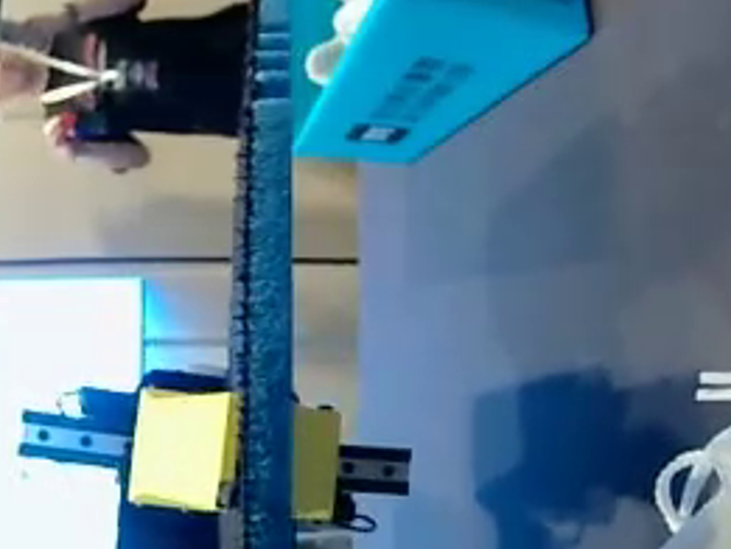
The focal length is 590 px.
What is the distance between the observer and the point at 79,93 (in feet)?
5.375

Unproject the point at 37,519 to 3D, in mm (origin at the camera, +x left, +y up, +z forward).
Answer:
(1022, -766, 1535)

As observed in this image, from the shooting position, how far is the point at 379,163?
2.631ft

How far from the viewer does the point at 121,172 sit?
1832 millimetres

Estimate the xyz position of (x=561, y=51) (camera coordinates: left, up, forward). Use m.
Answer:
(-0.138, 0.154, 0.372)

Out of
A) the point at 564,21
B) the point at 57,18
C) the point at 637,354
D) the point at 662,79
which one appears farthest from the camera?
the point at 57,18

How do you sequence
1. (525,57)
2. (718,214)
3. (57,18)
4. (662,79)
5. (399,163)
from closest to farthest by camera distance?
1. (718,214)
2. (662,79)
3. (525,57)
4. (399,163)
5. (57,18)

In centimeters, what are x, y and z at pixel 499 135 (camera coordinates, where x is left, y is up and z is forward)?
(-11.5, 11.7, 48.1)

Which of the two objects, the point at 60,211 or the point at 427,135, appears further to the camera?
the point at 60,211

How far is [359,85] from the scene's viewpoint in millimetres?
449

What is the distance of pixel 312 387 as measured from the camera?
1.972 meters

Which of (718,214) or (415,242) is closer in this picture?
(718,214)

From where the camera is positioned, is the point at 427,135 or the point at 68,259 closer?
the point at 427,135

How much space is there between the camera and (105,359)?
5.515ft

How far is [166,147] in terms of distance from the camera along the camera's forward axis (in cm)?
188.6

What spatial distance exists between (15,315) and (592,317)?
175.9 centimetres

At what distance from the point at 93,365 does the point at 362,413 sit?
116.1 cm

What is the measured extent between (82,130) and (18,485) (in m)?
1.169

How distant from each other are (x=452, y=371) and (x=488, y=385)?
0.261ft

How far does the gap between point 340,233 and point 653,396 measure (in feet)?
5.736

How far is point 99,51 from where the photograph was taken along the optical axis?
162.2cm

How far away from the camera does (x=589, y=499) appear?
34.3 cm
